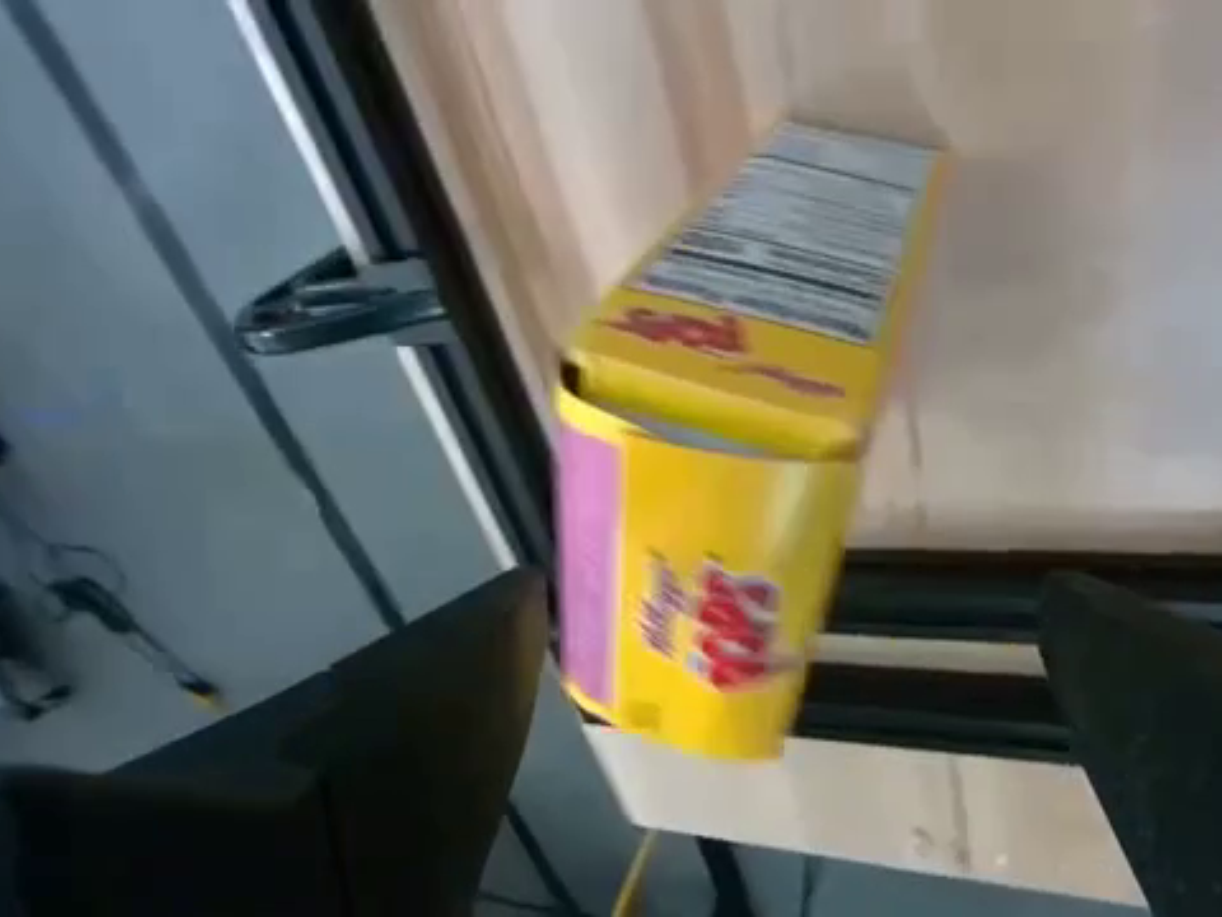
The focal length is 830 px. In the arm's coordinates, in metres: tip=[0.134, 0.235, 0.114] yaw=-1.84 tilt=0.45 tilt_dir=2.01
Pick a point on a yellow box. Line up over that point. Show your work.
Yellow box: pixel (737, 485)
Where the gripper would land: (819, 574)
Gap right in the picture ≈ -0.011 m
Gap up in the picture ≈ 0.016 m
Picture right, in the arm's axes = (cos(yaw), sin(yaw)) = (cos(-1.84), sin(-1.84)) = (-0.266, -0.964)
Picture up, in the arm's axes = (-sin(yaw), cos(yaw)) = (0.964, -0.266)
Move = gap right * picture right + gap up * picture up = -0.011 * (-0.266, -0.964) + 0.016 * (0.964, -0.266) = (0.018, 0.006) m
Target = tip + move = (0.134, 0.235) + (0.018, 0.006) = (0.152, 0.241) m
Length of the move = sqrt(0.018^2 + 0.006^2) = 0.019 m
Lined up already (within 0.02 m)? 0.019 < 0.02, so yes
